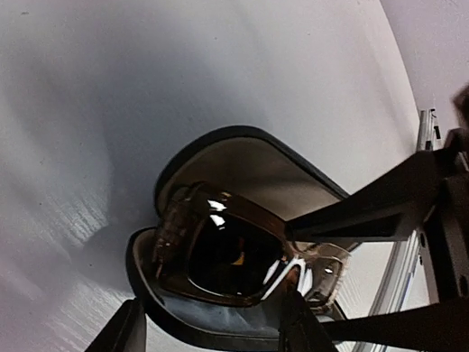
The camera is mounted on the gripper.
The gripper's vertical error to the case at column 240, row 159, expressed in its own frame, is 33 millimeters up.
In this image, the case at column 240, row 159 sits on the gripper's right.
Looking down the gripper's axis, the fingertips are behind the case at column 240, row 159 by 51 millimeters.
